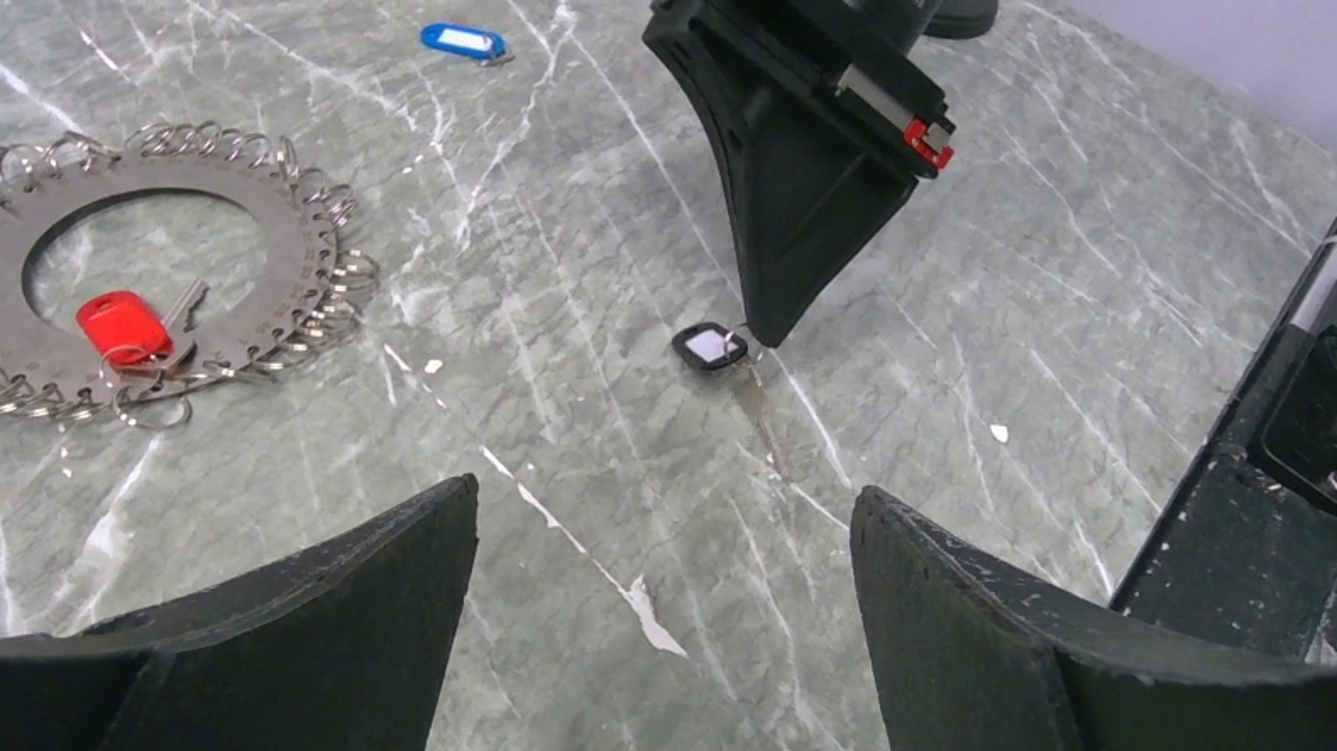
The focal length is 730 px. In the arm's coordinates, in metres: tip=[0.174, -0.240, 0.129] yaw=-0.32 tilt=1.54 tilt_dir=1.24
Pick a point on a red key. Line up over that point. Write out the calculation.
Red key: pixel (117, 320)
Going straight down, the gripper lands at: (612, 672)
Error right in the picture ≈ -0.198 m
Error up in the picture ≈ 0.115 m
Picture right, in the arm's axes = (cos(yaw), sin(yaw)) = (cos(-0.32), sin(-0.32)) = (0.949, -0.315)
Picture up, in the arm's axes = (-sin(yaw), cos(yaw)) = (0.315, 0.949)
Move = error right × picture right + error up × picture up = -0.198 × (0.949, -0.315) + 0.115 × (0.315, 0.949) = (-0.152, 0.172) m
Target = tip + move = (0.174, -0.240) + (-0.152, 0.172) = (0.022, -0.068) m
Length of the move = √((-0.152)² + 0.172²) = 0.230 m
Lined up already (within 0.02 m)? 0.230 ≥ 0.02, so no
